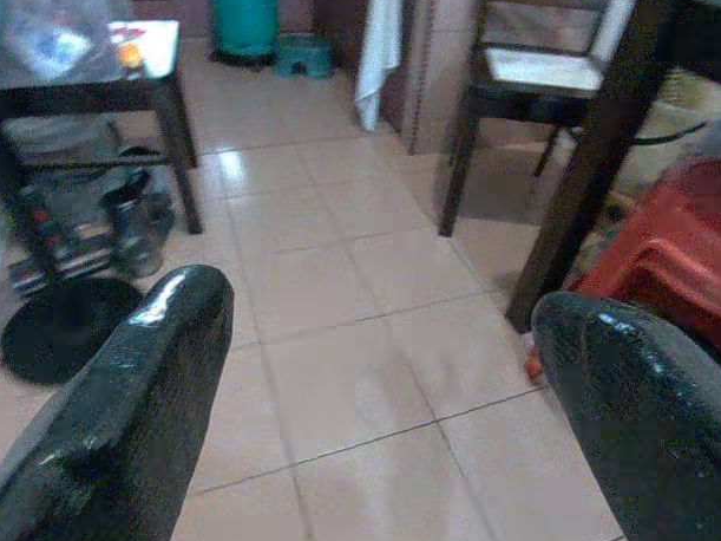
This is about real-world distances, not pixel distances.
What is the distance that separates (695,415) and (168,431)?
2.79 inches

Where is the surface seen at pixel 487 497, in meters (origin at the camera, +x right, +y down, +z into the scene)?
(0.215, 0.382, 0.807)

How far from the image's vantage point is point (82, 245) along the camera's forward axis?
108.9cm

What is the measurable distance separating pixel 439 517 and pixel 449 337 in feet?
1.211

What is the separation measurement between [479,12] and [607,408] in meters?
1.381

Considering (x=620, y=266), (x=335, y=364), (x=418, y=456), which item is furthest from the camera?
(x=335, y=364)

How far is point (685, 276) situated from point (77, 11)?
1.072 meters

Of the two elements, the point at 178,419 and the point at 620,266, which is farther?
the point at 620,266

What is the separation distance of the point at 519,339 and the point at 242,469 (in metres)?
0.622

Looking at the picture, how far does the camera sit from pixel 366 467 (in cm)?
83.0

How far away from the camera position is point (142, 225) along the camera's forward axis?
1.041m

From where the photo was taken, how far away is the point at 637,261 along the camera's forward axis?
0.716 meters

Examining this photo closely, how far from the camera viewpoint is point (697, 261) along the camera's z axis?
2.078ft

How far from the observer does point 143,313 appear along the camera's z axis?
75mm

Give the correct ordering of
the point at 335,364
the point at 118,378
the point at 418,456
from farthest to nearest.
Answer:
the point at 335,364
the point at 418,456
the point at 118,378

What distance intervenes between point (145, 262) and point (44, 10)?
50.6 centimetres

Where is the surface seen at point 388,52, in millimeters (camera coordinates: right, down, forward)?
(88, -678, 1483)

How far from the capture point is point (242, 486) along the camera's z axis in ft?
2.613

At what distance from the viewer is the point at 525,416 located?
0.916 m

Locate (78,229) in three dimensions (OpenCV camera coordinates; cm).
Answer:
(-69.3, -10.0, 117.2)

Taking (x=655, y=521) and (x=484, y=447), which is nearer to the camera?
(x=655, y=521)

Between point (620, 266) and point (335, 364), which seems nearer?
point (620, 266)

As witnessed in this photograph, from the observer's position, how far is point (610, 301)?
9.0 cm
